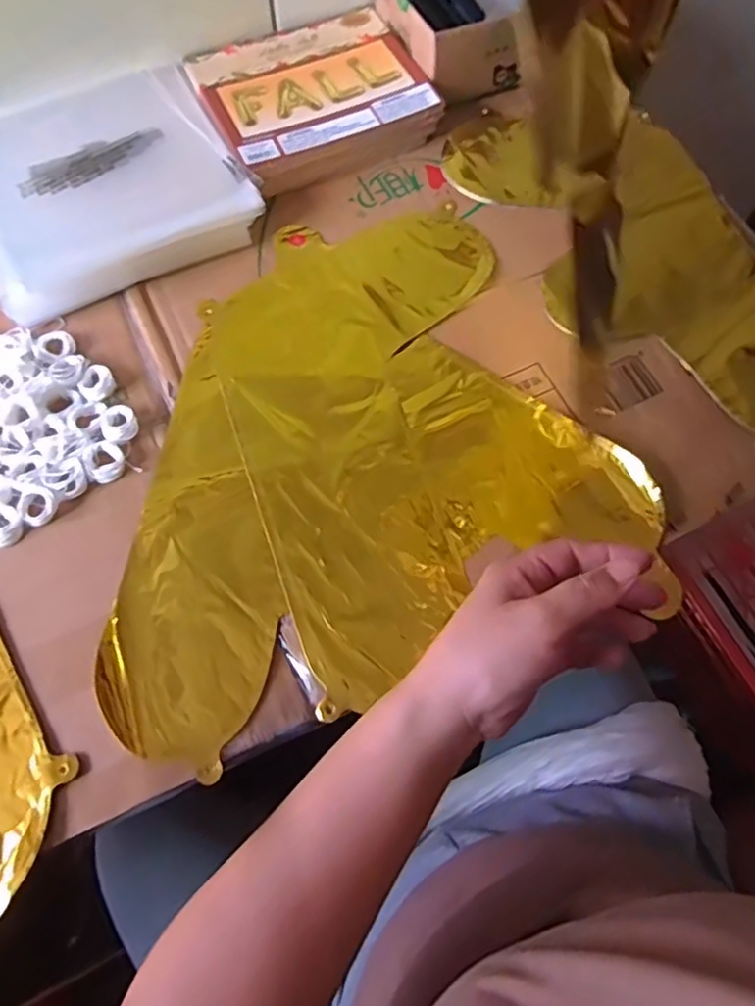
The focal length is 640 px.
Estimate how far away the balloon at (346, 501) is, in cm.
48.8
